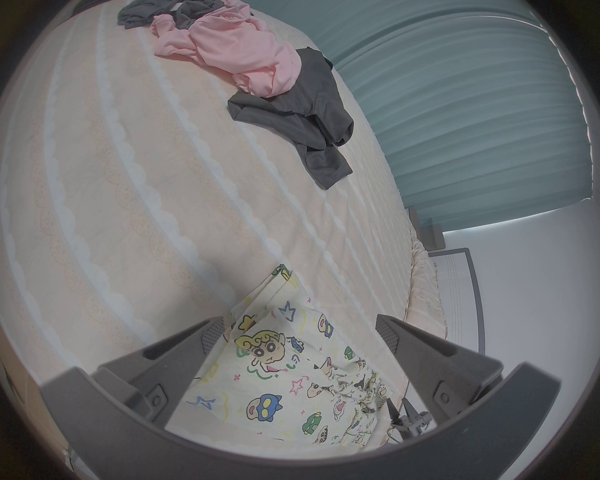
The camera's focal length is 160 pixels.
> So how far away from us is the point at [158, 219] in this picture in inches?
4.6 inches.
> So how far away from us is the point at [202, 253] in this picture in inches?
5.5 inches.
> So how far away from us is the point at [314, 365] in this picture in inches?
6.2 inches.
